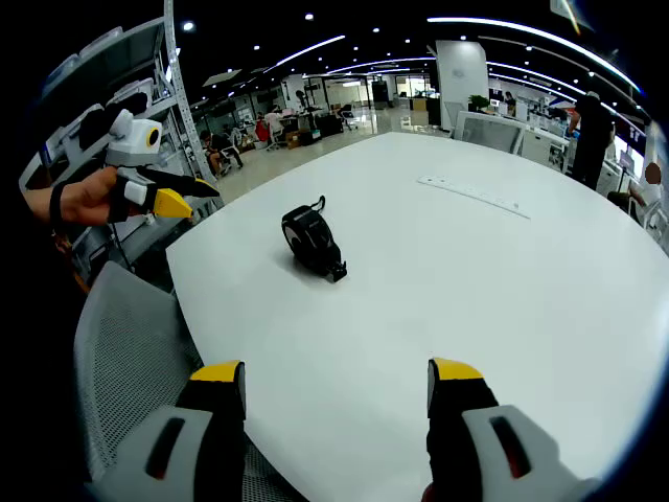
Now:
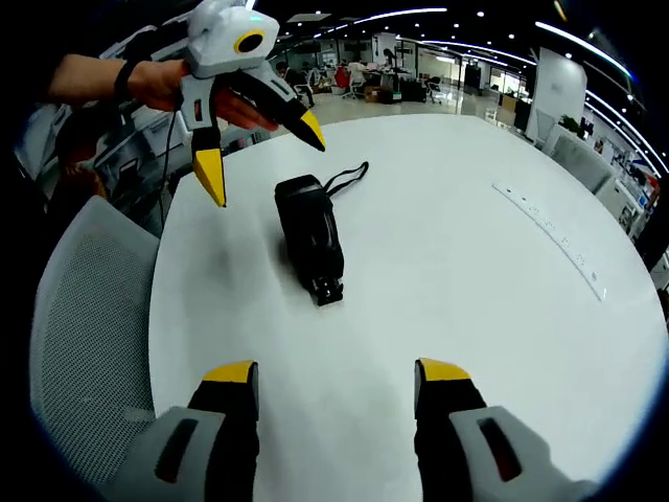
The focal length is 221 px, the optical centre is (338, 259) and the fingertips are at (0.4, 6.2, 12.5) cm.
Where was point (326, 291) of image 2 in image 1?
[336, 270]
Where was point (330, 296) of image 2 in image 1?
[339, 272]
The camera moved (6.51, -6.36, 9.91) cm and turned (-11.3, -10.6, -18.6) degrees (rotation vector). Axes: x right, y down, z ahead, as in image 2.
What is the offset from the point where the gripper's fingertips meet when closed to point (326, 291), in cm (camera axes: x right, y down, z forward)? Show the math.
Same point in image 1: (336, 270)
Lens distortion: small
With the camera's turn undone = (336, 270) rotated by (11.3, 10.6, 18.6) degrees = (381, 232)
Disparity in y = 232 - 291 = -59 px
Pixels from centre = 232 - 259 = -27 px
Depth = (focal length * move down - pixels from centre * move ahead) / disparity = (221 * (-6.36) - (-27) * 9.91) / (-59) = (-1405.56 - (-267.57)) / (-59) = -1137.99 / (-59) = 19.3 cm
Right of the camera = (x - centre x) * depth / focal length = (326 - 338) * 19.3 / 221 = -1.0 cm
Down from the camera = (y - centre y) * depth / focal length = (291 - 259) * 19.3 / 221 = 2.8 cm
Offset = (right, down, depth) - fingertips = (-1.0, 2.8, 19.3) - (0.4, 6.2, 12.5) = (-1.4, -3.4, 6.8) cm
Between the fingers? no
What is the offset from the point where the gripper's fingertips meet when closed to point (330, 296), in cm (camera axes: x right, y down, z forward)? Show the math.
Same point in image 1: (339, 272)
Lens distortion: small
With the camera's turn undone = (339, 272) rotated by (11.3, 10.6, 18.6) degrees = (383, 235)
Disparity in y = 235 - 296 = -61 px
Pixels from centre = 235 - 259 = -24 px
Depth = (focal length * move down - pixels from centre * move ahead) / disparity = (221 * (-6.36) - (-24) * 9.91) / (-61) = (-1405.56 - (-237.84)) / (-61) = -1167.72 / (-61) = 19.1 cm
Right of the camera = (x - centre x) * depth / focal length = (330 - 338) * 19.1 / 221 = -0.7 cm
Down from the camera = (y - centre y) * depth / focal length = (296 - 259) * 19.1 / 221 = 3.2 cm
Offset = (right, down, depth) - fingertips = (-0.7, 3.2, 19.1) - (0.4, 6.2, 12.5) = (-1.1, -3.0, 6.6) cm
Between the fingers? no
